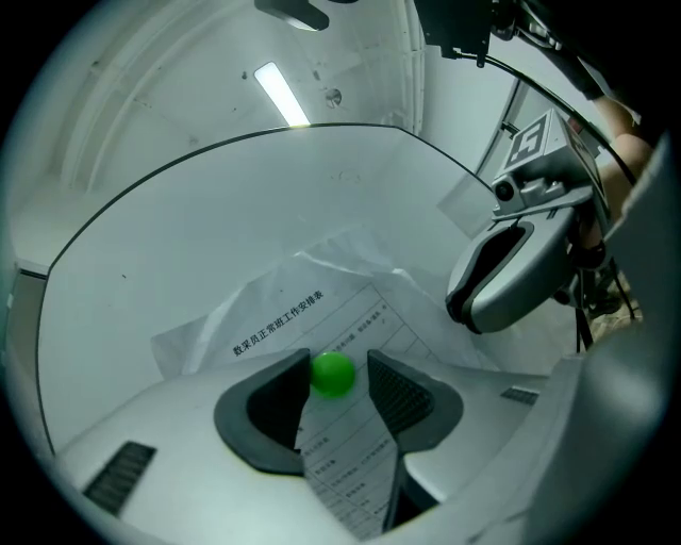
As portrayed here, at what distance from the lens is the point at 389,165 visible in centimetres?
26.1

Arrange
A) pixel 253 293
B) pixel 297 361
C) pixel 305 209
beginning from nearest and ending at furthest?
pixel 297 361 → pixel 253 293 → pixel 305 209

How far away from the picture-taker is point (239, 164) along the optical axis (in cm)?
20.5

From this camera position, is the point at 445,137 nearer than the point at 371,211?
No

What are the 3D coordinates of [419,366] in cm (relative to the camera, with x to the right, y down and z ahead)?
(3.7, 4.4, 6.4)

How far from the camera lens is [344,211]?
175 millimetres

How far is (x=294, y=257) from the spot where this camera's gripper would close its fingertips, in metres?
0.086

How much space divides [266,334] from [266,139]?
1.206 ft

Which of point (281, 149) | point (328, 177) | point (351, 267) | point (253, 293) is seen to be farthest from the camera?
point (281, 149)

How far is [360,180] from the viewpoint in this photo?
0.215 m

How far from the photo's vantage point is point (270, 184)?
0.606 feet

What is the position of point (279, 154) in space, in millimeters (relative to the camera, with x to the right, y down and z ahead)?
(-103, -199, 229)

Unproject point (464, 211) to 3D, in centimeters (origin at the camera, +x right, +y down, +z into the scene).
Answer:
(22.0, -10.7, 23.3)

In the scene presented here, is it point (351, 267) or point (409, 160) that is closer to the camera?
point (351, 267)

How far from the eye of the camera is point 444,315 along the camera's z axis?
12.8 centimetres

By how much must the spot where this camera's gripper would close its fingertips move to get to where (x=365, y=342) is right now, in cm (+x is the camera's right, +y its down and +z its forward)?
(1.1, -0.2, 0.1)

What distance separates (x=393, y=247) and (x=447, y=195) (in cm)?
20.3

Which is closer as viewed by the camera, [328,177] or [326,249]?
[326,249]

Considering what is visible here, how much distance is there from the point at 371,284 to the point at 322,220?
3.31 inches

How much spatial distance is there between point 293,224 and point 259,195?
6.9cm

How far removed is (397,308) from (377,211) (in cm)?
11.9

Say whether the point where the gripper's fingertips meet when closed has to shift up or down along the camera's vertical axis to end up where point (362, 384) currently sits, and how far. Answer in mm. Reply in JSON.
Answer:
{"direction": "down", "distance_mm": 25}

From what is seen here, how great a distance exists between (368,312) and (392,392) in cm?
6.2

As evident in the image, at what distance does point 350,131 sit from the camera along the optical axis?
33.9 centimetres

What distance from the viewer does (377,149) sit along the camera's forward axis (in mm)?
295

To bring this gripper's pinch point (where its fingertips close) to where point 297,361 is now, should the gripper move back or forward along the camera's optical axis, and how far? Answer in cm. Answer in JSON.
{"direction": "back", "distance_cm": 2.9}

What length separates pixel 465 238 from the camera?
19.2 cm
